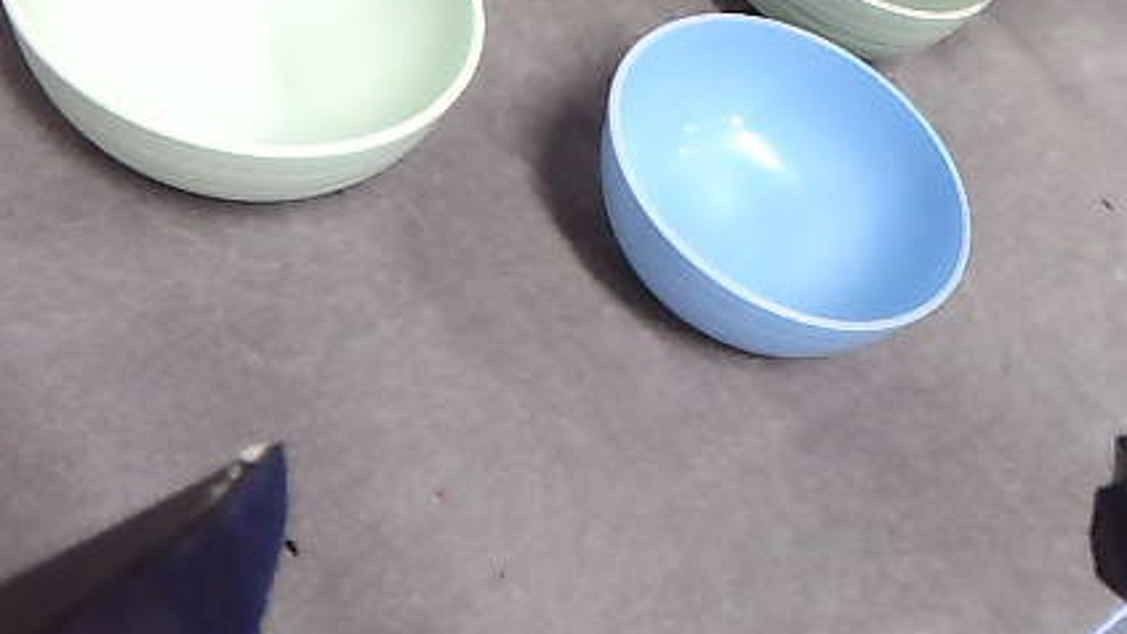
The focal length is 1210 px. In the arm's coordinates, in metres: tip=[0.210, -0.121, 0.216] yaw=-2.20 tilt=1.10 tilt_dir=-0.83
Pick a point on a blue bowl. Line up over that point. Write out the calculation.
Blue bowl: at (789, 209)
Going straight down, the gripper lands: below the picture
Offset right in the picture ~ 0.115 m
Offset up in the picture ~ 0.245 m
Picture right, in the arm's axes = (cos(yaw), sin(yaw)) = (cos(-2.20), sin(-2.20)) = (-0.589, -0.808)
Picture up, in the arm's axes = (-sin(yaw), cos(yaw)) = (0.808, -0.589)
Move = offset right * picture right + offset up * picture up = 0.115 * (-0.589, -0.808) + 0.245 * (0.808, -0.589) = (0.130, -0.237) m
New position = tip + move = (0.210, -0.121) + (0.130, -0.237) = (0.340, -0.358) m
Distance to move = sqrt(0.130**2 + (-0.237)**2) = 0.270 m
Lined up before the move (within 0.02 m)? 0.270 >= 0.02, so no
